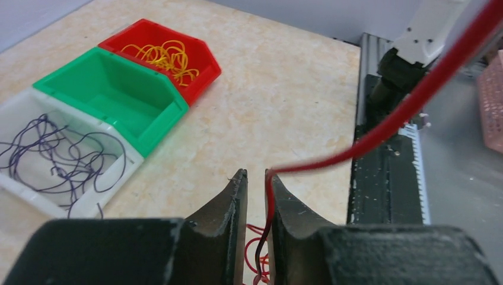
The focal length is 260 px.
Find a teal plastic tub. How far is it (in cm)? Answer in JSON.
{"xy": [112, 88], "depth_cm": 47.4}
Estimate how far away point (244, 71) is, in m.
0.572
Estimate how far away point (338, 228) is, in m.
0.033
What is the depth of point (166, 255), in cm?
3.1
